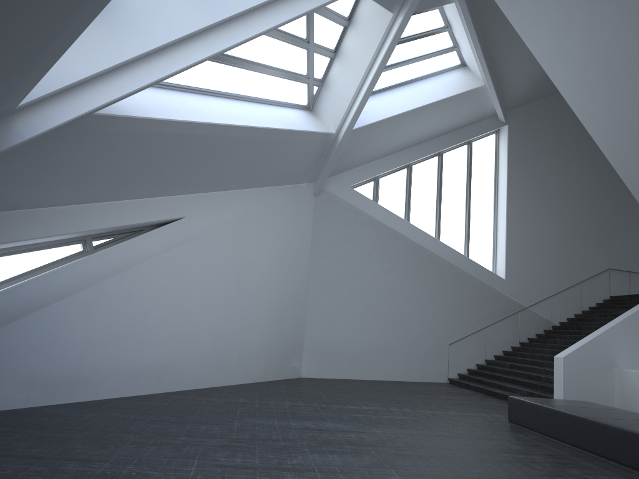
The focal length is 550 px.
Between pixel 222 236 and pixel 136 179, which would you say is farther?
pixel 222 236

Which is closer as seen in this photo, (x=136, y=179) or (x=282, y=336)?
(x=136, y=179)

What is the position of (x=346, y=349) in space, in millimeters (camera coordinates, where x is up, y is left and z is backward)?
(-3430, -845, -17236)

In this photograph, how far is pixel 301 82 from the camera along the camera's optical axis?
14.4 metres

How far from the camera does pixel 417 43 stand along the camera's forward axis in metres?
16.3

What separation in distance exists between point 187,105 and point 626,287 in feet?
63.6

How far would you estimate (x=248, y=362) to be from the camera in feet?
45.8

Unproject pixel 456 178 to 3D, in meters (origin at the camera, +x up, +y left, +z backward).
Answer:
(2.24, -5.05, -20.41)

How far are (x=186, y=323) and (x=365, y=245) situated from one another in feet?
25.3

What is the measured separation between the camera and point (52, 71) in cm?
724

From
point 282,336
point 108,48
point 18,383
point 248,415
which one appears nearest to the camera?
point 108,48

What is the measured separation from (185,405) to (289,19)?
22.6 ft

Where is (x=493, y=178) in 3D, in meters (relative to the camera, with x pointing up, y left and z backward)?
(2.32, -6.62, -21.07)

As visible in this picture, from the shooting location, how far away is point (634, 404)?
12062 mm

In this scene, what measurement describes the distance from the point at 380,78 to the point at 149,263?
955cm

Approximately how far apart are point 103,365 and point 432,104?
41.0 feet

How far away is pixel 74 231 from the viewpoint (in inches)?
372

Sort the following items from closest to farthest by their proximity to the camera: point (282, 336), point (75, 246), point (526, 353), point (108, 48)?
1. point (108, 48)
2. point (75, 246)
3. point (282, 336)
4. point (526, 353)

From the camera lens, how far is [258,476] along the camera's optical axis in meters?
5.53

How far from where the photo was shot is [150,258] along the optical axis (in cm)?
1078

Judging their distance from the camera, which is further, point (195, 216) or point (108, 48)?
point (195, 216)

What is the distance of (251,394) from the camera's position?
1182 cm

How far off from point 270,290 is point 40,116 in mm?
8545
